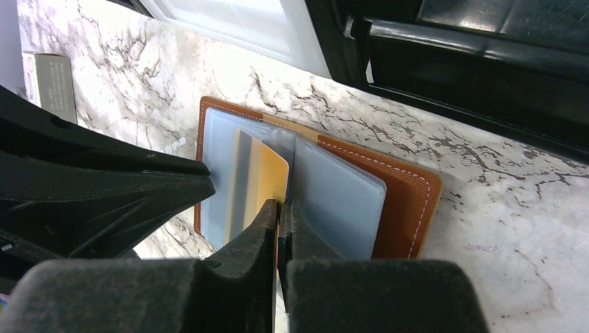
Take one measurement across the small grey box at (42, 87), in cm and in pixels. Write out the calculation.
True size ≈ 5.5 cm
Endpoints: (25, 89), (72, 84)
Apparent size = sqrt((72 - 25)^2 + (89 - 84)^2) = 47 px
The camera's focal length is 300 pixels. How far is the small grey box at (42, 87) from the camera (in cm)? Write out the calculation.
Depth = focal length * true size / apparent size = 300 * 5.5 / 47 = 35.1 cm
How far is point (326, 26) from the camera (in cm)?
8.1
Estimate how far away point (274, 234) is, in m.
0.104
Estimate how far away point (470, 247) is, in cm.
11.6
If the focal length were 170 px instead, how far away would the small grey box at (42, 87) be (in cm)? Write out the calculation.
Depth = focal length * true size / apparent size = 170 * 5.5 / 47 = 19.9 cm
